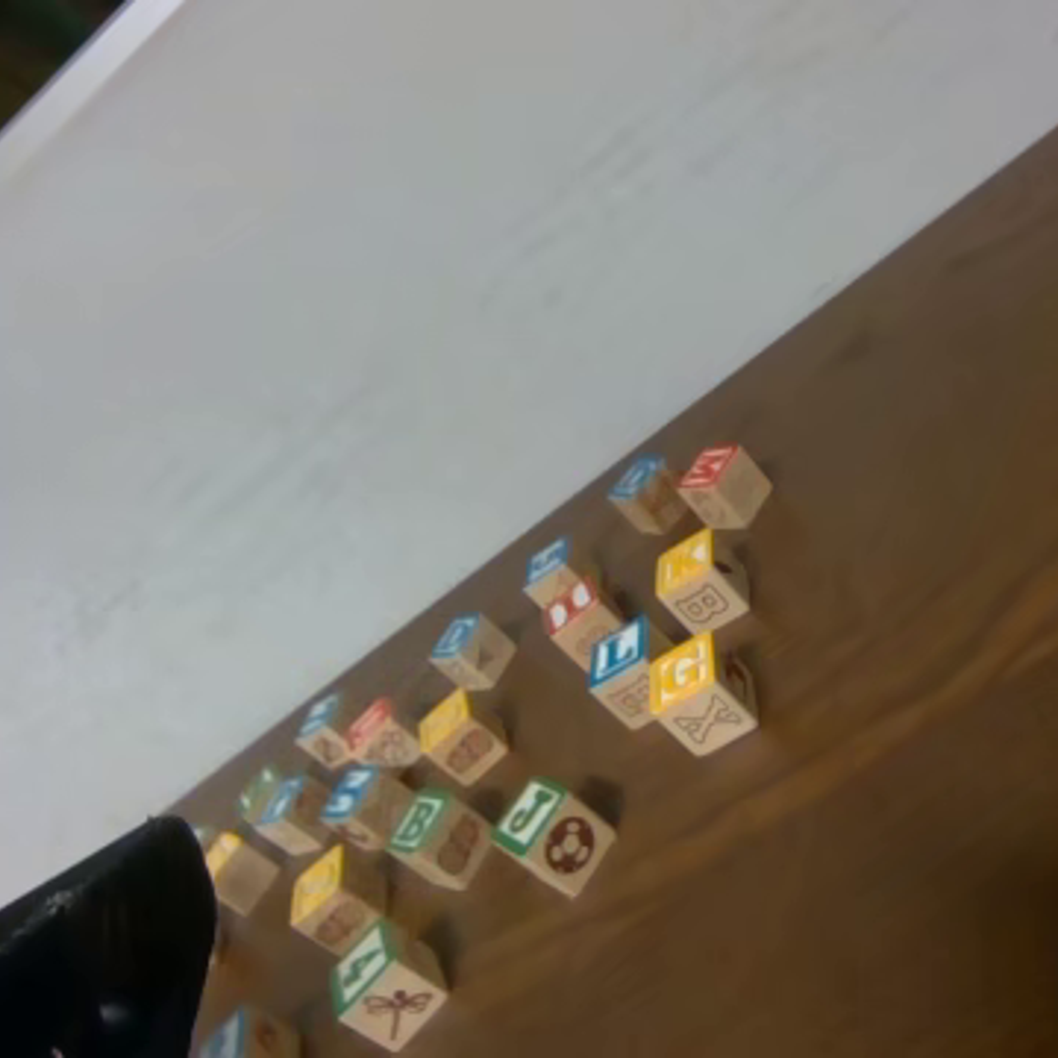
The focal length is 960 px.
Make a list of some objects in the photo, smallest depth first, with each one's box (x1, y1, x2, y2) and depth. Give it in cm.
1. wooden alphabet block: [649, 632, 758, 755]; 35.3 cm
2. wooden alphabet block: [329, 920, 447, 1052]; 35.7 cm
3. wooden alphabet block: [494, 779, 617, 899]; 36.1 cm
4. wooden alphabet block: [588, 617, 670, 729]; 39.3 cm
5. wooden alphabet block: [388, 788, 491, 890]; 40.5 cm
6. wooden alphabet block: [291, 843, 385, 955]; 41.0 cm
7. wooden alphabet block: [655, 529, 749, 632]; 41.1 cm
8. wooden alphabet block: [544, 582, 623, 670]; 45.1 cm
9. wooden alphabet block: [420, 691, 508, 785]; 45.4 cm
10. wooden alphabet block: [320, 767, 411, 852]; 45.9 cm
11. wooden alphabet block: [679, 444, 770, 529]; 46.0 cm
12. wooden alphabet block: [523, 538, 597, 605]; 50.3 cm
13. wooden alphabet block: [608, 456, 688, 535]; 50.7 cm
14. wooden alphabet block: [347, 697, 420, 770]; 50.8 cm
15. wooden alphabet block: [253, 776, 329, 855]; 50.8 cm
16. wooden alphabet block: [432, 614, 514, 691]; 51.5 cm
17. wooden alphabet block: [297, 694, 350, 770]; 56.1 cm

